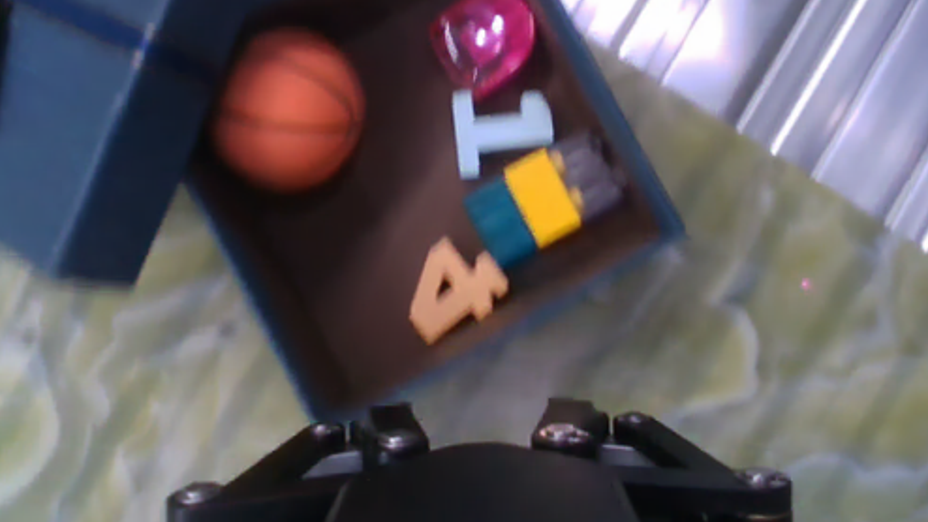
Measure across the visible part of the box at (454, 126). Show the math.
Actual size ≈ 15.0 cm
Edge pixels: (227, 249), (588, 55)
Size in the image = √((588 − 227)² + (249 − 55)²) = 410 px
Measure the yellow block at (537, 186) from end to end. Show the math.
Actual size ≈ 3.5 cm
Edge pixels: (522, 157), (562, 236)
Size in the image = √((562 − 522)² + (236 − 157)²) = 89 px
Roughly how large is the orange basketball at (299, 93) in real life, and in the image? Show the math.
Actual size ≈ 5.9 cm
Edge pixels: (263, 184), (321, 38)
Size in the image = √((321 − 263)² + (184 − 38)²) = 157 px
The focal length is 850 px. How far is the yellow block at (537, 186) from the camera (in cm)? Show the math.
Distance from the camera = focal length × actual size / size in the image = 850 × 3.5 / 89 = 33.4 cm
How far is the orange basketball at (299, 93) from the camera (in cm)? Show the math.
Distance from the camera = focal length × actual size / size in the image = 850 × 5.9 / 157 = 31.9 cm
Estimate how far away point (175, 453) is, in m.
0.359
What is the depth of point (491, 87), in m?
0.353
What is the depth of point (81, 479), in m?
0.357
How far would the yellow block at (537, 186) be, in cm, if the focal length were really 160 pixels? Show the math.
Distance from the camera = focal length × actual size / size in the image = 160 × 3.5 / 89 = 6.3 cm
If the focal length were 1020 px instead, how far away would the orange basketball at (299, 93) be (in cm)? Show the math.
Distance from the camera = focal length × actual size / size in the image = 1020 × 5.9 / 157 = 38.3 cm
